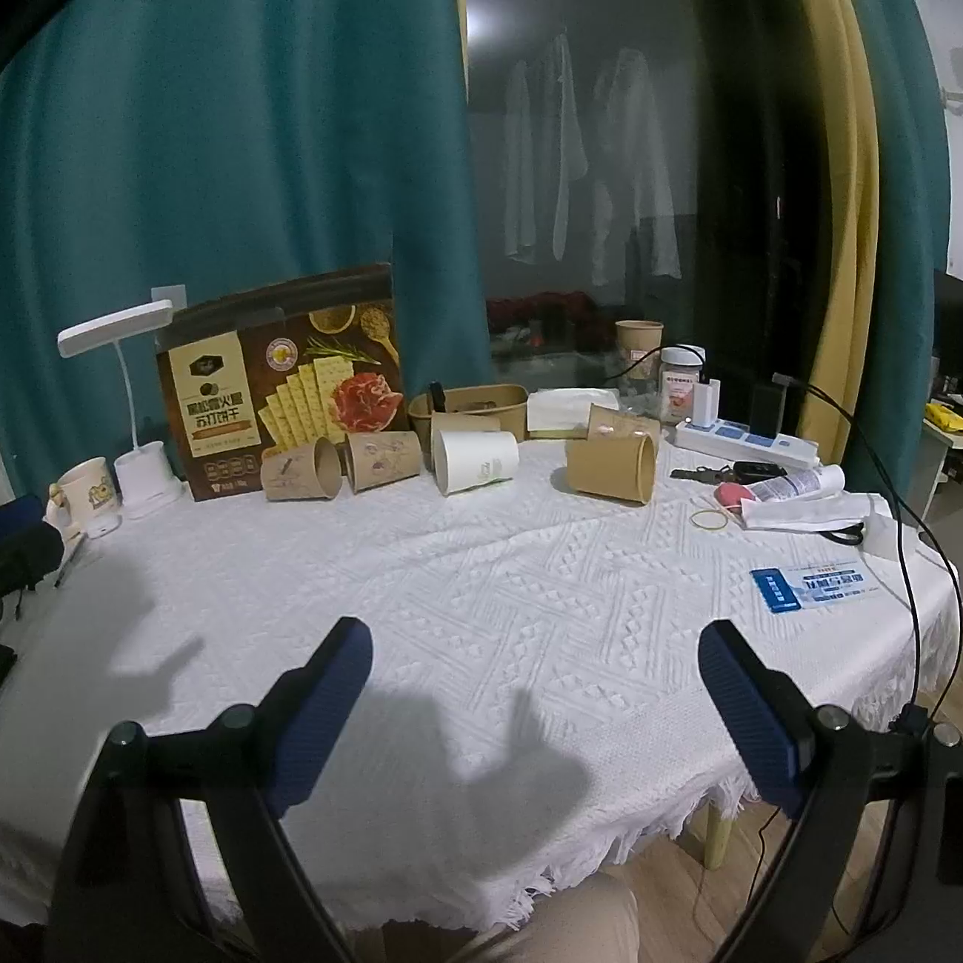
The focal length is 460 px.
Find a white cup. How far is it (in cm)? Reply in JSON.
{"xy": [470, 459], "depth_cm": 47.6}
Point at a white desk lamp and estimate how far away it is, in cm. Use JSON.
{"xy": [148, 483], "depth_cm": 49.4}
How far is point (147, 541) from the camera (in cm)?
41.9
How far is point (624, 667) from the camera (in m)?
0.28
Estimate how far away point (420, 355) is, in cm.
62.0
